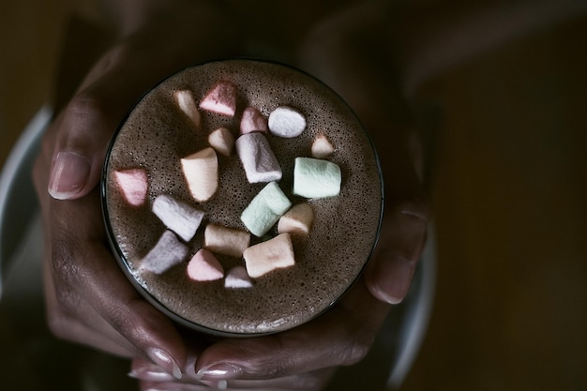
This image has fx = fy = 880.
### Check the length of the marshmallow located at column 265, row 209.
0.6 inches

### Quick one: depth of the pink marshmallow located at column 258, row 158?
10.0 inches

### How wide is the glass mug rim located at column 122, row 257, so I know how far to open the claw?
3.2 inches

